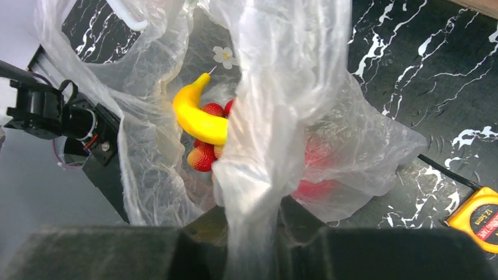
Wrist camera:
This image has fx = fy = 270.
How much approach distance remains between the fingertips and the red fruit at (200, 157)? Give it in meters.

Around 0.134 meters forward.

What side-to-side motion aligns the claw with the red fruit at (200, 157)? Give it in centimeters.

Close to 7.6 centimeters to the left.

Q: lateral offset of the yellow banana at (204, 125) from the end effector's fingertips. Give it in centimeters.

6.2 centimeters to the left, approximately.

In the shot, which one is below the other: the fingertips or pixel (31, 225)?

In the shot, pixel (31, 225) is below the fingertips.

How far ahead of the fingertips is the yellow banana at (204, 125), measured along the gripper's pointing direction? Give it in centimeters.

Roughly 13.6 centimeters.

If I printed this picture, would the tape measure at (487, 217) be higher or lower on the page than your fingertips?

In the picture, the tape measure at (487, 217) appears lower than the fingertips.

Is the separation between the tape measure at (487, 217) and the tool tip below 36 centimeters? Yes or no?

Yes

